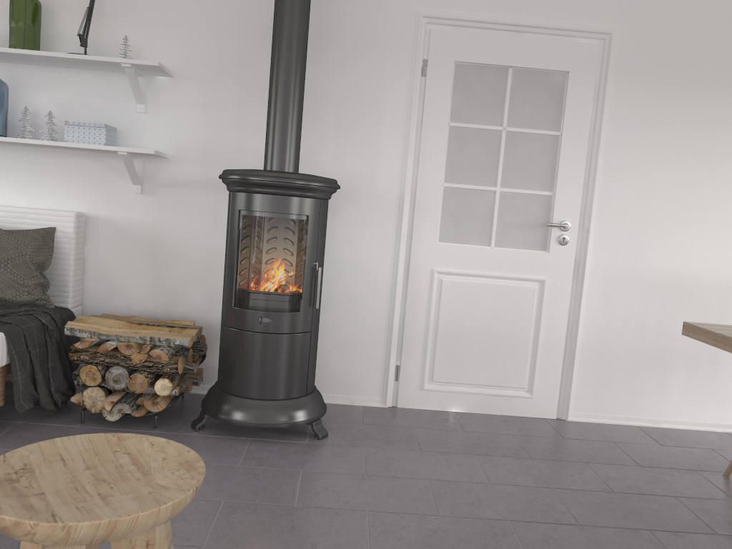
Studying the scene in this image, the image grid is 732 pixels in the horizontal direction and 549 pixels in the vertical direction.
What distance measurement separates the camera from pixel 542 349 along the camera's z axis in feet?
11.3

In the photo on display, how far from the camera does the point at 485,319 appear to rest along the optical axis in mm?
3411

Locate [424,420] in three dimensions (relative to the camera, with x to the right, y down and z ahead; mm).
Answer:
(300, 753, 3264)

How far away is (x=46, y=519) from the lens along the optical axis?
1.08 meters

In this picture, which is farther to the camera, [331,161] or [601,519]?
[331,161]

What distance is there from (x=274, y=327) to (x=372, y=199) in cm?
94

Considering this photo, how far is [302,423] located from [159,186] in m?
1.45

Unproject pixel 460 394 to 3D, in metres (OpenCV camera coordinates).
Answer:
(0.52, 0.66, 3.45)

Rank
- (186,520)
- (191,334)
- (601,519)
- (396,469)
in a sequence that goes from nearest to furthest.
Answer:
(186,520)
(601,519)
(396,469)
(191,334)

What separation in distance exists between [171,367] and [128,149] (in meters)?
1.07

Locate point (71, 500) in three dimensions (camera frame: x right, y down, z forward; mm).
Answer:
(-552, 422, 1187)

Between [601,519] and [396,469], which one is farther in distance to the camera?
[396,469]

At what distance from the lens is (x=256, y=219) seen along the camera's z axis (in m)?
2.74

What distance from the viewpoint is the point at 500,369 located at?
3.44 meters

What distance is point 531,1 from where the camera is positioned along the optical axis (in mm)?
3249

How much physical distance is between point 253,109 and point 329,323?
1.18 metres

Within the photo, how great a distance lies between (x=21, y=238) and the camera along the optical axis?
9.85 ft

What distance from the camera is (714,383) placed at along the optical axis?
3477 mm

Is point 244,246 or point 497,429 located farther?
point 497,429

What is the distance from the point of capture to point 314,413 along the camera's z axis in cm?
291

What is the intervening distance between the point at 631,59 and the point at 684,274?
117cm

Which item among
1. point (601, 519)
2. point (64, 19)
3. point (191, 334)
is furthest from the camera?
point (64, 19)

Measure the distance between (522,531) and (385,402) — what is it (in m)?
1.35
